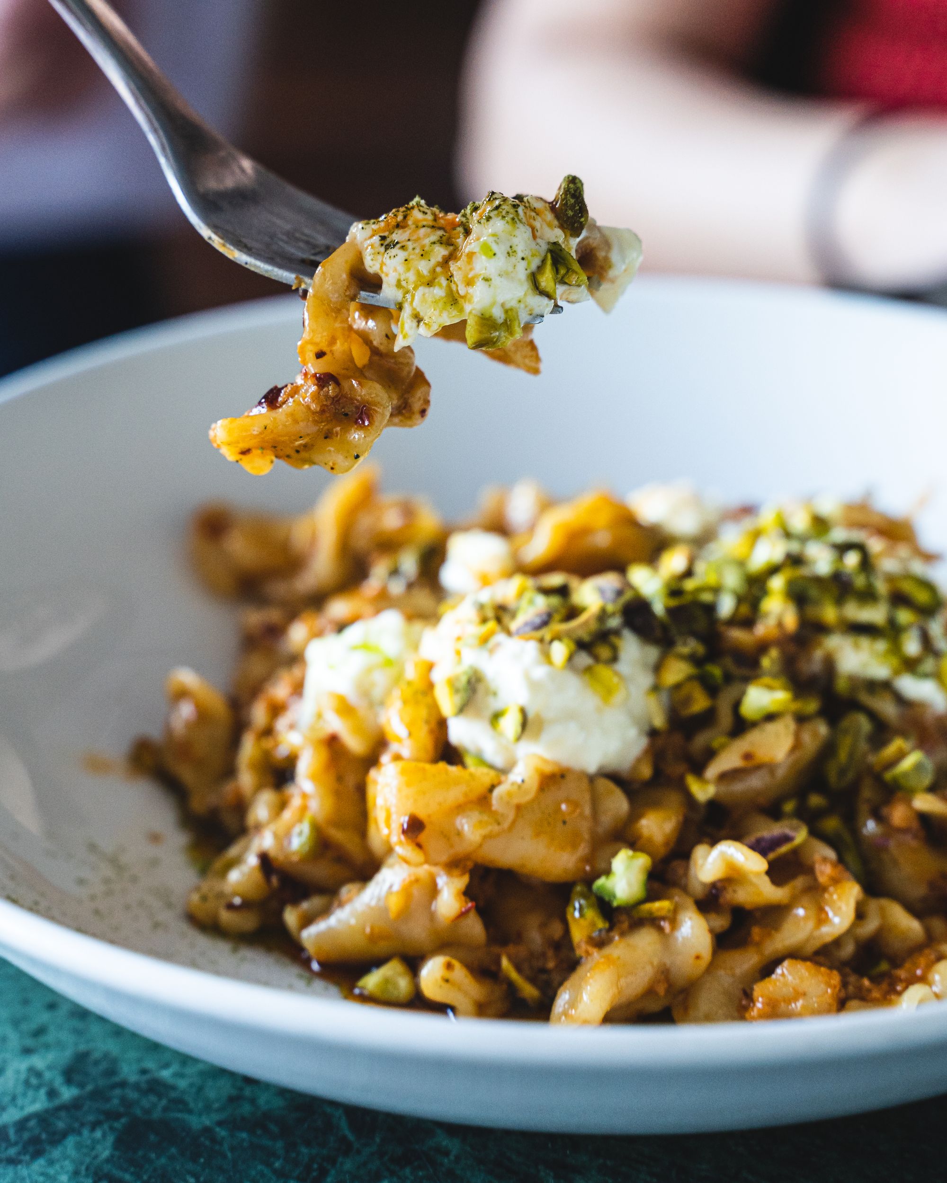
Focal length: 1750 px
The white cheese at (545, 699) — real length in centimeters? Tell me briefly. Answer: About 4.6 centimeters, I think.
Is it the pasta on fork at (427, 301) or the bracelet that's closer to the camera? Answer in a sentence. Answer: The pasta on fork is closest.
